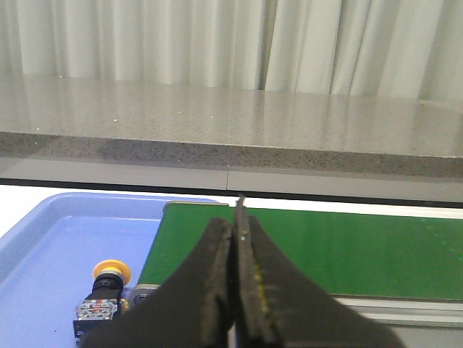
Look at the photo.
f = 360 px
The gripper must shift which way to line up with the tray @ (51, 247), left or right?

Should be left.

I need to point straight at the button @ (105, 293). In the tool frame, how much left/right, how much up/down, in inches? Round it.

The gripper should go 5 in to the left and 7 in down.

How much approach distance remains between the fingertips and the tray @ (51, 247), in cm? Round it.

29 cm from the fingertips.

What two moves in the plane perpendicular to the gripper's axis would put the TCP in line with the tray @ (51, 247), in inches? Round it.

To line the gripper up with the tray @ (51, 247) in its own frame, it should move 9 in to the left and 7 in down.

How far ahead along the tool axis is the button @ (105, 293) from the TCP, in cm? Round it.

18 cm or so.

